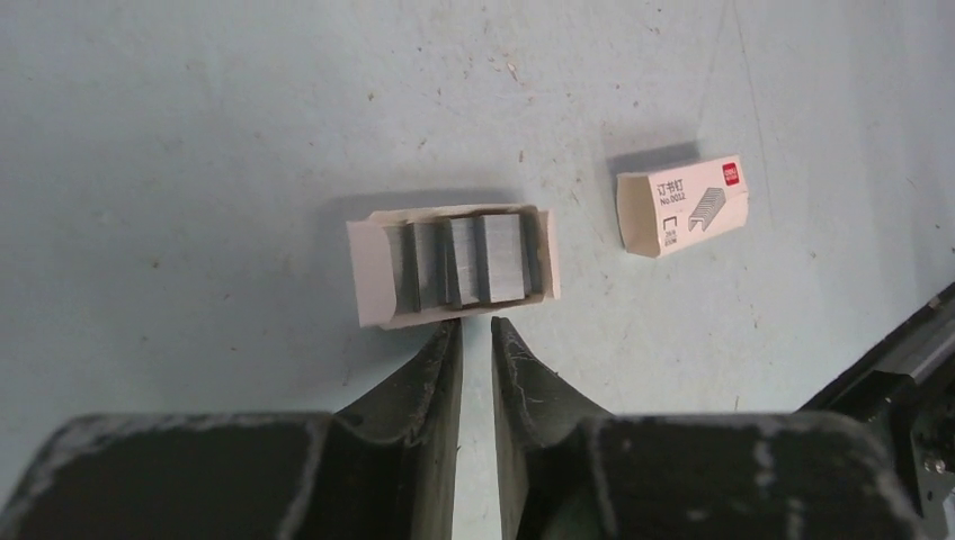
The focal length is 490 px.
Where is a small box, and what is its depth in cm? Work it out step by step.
Pixel: (681, 203)
Edges: (676, 167), (689, 244)
Size in pixels = √((689 − 676)² + (244 − 167)²) = 78 px
Real size ≈ 2.9 cm
Distance from the camera = focal length × real size / size in pixels = 490 × 2.9 / 78 = 18.2 cm
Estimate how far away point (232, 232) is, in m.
0.124
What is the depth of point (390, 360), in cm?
14.4
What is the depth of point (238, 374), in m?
0.125
